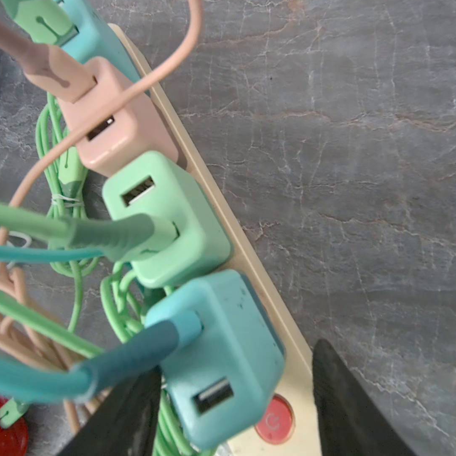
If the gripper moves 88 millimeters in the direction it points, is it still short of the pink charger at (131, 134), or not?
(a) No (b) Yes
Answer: a
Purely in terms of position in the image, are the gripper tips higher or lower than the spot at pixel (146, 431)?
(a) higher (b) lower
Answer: a
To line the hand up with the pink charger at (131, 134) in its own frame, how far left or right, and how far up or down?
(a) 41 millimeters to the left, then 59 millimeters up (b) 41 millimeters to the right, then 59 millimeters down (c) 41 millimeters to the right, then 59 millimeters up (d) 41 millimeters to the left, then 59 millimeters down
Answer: a
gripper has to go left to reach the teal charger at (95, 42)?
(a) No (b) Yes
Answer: b
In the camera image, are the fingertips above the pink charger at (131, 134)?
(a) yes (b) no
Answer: b
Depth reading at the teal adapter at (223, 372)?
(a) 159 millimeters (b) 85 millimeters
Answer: b
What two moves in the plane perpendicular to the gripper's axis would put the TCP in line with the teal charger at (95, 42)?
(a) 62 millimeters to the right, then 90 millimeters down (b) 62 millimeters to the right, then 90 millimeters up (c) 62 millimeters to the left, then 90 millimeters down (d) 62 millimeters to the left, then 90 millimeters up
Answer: d
